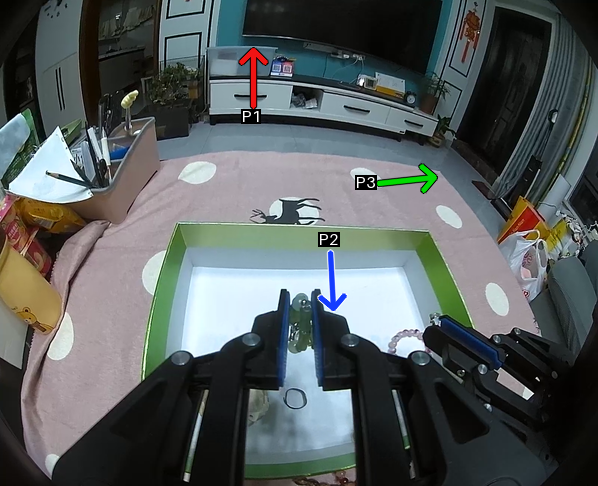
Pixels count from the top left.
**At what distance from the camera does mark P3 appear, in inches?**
Along the camera's viewing axis, mark P3 is 20.1 inches out.

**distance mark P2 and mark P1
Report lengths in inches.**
A string stretched from mark P2 to mark P1 would measure 65.2 inches.

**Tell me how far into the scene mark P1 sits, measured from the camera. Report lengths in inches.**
Mark P1 has a depth from the camera of 45.4 inches.

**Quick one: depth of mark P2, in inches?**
The range from the camera to mark P2 is 9.4 inches.

